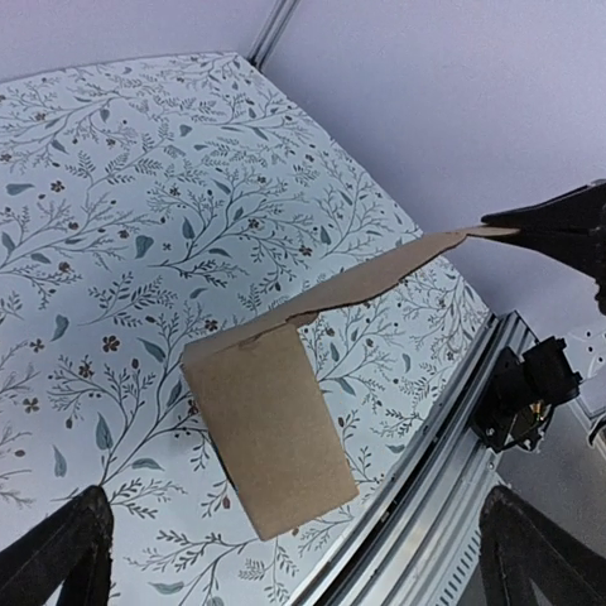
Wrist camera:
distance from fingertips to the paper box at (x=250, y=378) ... 9.2 cm
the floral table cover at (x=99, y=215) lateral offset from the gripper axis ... left 21.6 cm
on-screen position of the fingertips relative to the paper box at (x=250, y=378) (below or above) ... below
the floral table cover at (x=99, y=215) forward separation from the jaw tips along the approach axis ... 36.6 cm
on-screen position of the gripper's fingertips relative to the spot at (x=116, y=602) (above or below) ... above
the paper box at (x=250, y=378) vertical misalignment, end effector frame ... down 2.1 cm
